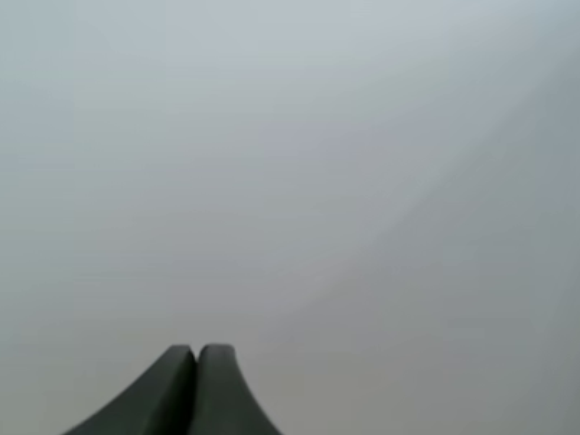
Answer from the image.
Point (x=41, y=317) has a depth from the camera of 0.543 m.
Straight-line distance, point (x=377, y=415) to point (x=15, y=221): 0.411 m.
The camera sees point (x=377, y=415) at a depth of 0.583 m.
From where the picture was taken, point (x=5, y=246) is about 0.526 m away.
